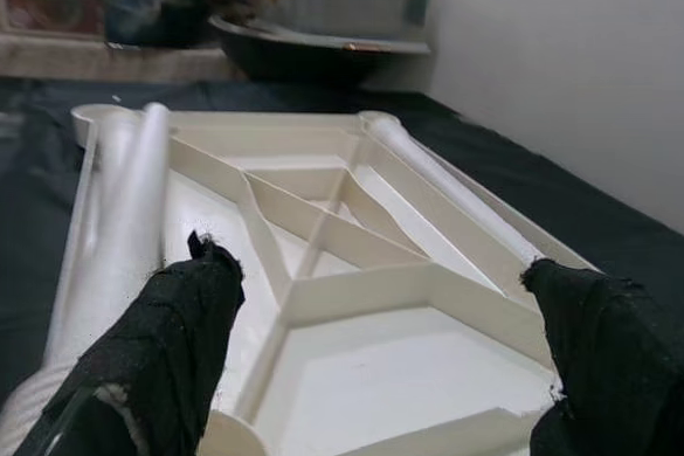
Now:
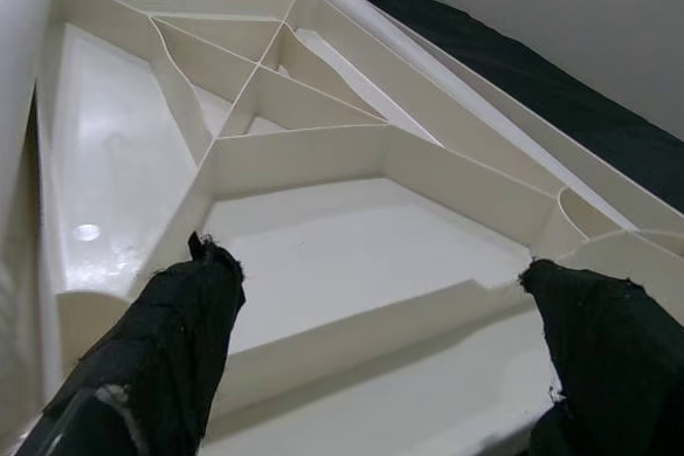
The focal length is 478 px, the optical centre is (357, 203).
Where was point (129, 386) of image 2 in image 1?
on the gripper
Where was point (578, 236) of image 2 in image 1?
hidden
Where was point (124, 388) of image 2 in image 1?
on the gripper
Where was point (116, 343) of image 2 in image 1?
on the gripper
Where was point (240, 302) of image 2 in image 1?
on the gripper
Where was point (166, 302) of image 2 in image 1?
on the gripper
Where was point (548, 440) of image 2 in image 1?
on the gripper
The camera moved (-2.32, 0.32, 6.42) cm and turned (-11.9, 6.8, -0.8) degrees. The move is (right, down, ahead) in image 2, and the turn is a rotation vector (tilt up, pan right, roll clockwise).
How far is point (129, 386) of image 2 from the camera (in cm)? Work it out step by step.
Same point in image 1: it moves with the camera, so can't triangulate
Estimated depth: about 5.9 cm
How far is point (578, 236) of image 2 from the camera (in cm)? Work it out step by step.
Same point in image 1: hidden, so can't triangulate
Estimated depth: about 21.2 cm
